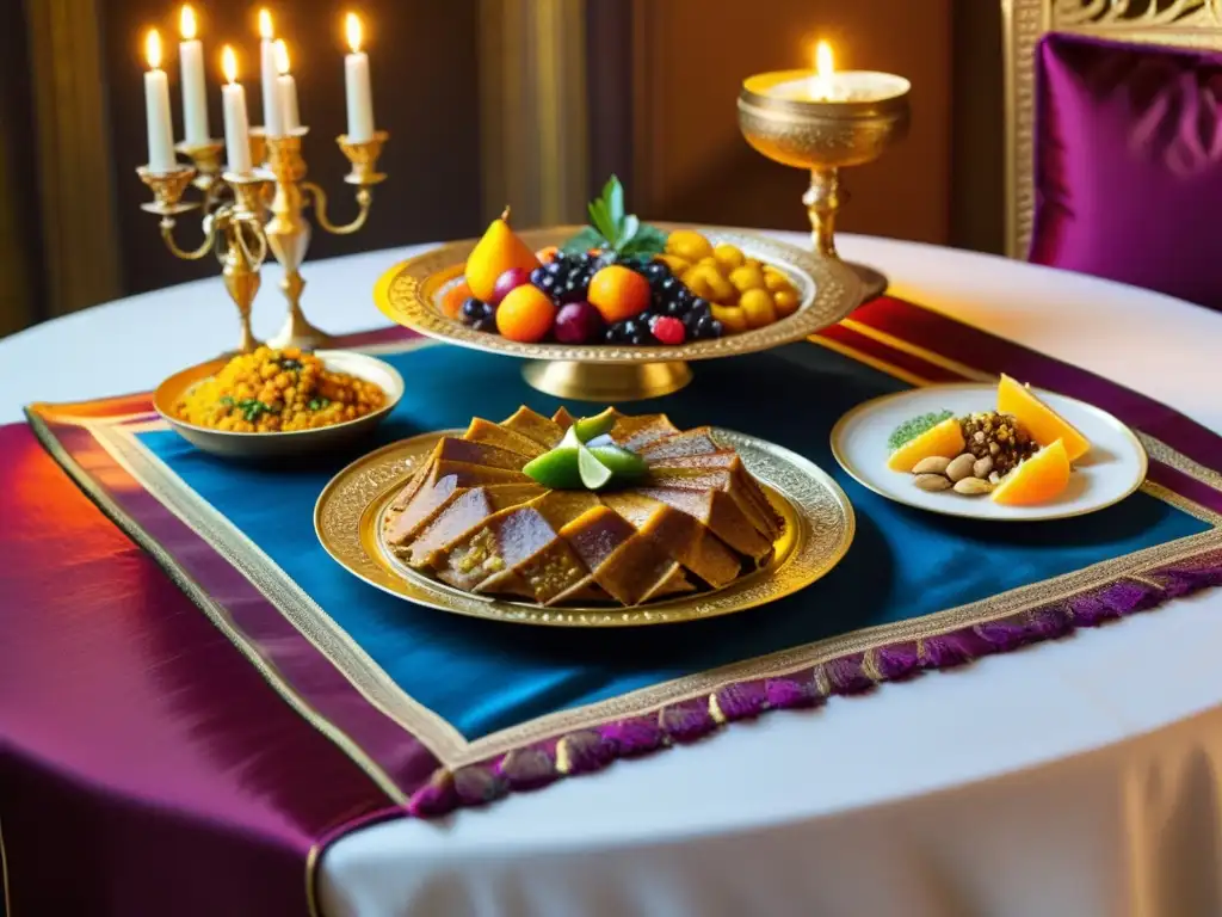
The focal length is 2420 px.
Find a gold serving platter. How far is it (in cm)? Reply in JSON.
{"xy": [758, 588], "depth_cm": 148.9}
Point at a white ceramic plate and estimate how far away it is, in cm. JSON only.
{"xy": [1077, 498], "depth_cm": 161.7}
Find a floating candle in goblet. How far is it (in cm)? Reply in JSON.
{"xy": [824, 133], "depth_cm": 198.5}
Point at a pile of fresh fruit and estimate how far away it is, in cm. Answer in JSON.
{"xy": [616, 284], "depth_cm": 180.3}
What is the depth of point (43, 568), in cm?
155.5
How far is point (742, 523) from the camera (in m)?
1.502
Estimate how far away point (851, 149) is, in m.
1.993
